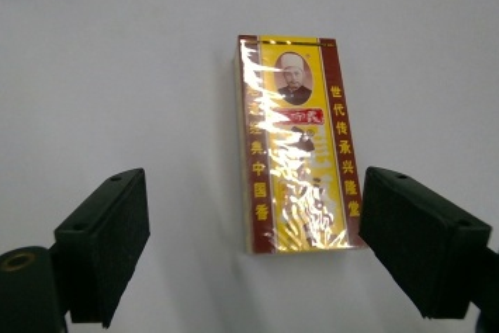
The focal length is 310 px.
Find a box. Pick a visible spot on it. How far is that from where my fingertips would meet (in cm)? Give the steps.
Where the fingertips would meet: pixel (252, 182), depth: about 11.2 cm
Box: pixel (302, 194), depth: about 15.9 cm
Ahead = object depth - fingertip depth = 15.9 - 11.2 = 4.7 cm
Right of the fingertips: about 3.0 cm
Down from the fingertips: about 0.9 cm
Total distance = sqrt(ahead^2 + right^2 + down^2) = sqrt(4.7^2 + 3.0^2 + 0.9^2) = 5.6 cm
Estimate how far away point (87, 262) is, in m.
0.064
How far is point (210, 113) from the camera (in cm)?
18.8
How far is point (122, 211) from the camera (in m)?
0.078
